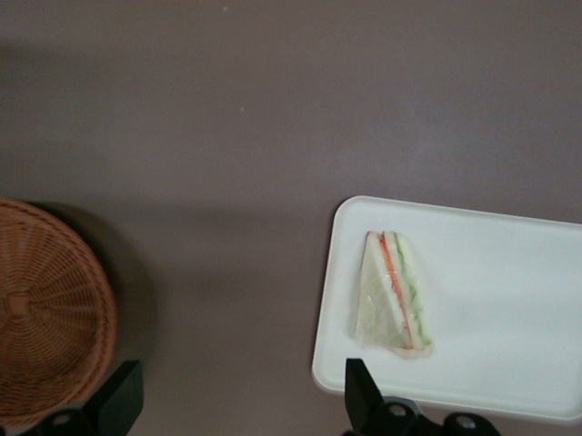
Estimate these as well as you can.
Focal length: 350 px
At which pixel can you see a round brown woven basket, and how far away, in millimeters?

45,308, 455 millimeters

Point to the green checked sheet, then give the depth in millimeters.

I don't see any green checked sheet in this image.

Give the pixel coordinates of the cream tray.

509,300

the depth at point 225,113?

~444 millimeters.

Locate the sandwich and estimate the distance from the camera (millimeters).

394,292, 432 millimeters

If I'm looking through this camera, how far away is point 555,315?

~453 millimeters.

